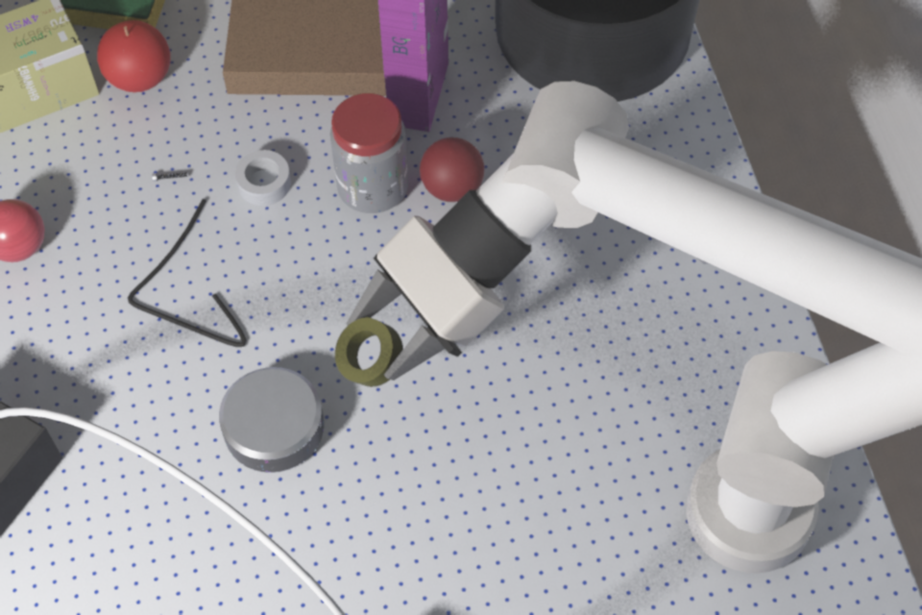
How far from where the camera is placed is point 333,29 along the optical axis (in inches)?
57.15

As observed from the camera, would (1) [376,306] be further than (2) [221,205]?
No

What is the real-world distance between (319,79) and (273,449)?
39.1 cm

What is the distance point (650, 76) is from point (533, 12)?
0.14m

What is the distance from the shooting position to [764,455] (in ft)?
3.43

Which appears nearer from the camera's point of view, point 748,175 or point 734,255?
point 734,255

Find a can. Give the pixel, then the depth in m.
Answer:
[272, 419], 1.241 m

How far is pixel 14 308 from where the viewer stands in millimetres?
1337

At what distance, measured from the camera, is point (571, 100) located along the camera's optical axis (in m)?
1.16

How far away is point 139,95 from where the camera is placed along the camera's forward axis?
145.6 cm

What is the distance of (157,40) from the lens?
1.42 metres

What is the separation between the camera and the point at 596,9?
150.1 centimetres

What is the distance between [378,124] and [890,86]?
521 millimetres

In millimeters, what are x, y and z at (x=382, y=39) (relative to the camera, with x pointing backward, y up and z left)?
(-1327, 236, 69)

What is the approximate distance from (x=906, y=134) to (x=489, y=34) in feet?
1.37

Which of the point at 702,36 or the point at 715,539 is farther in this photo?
the point at 702,36

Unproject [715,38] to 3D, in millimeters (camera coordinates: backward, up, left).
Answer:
(-1994, 355, -336)

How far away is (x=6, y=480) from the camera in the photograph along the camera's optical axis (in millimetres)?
1192
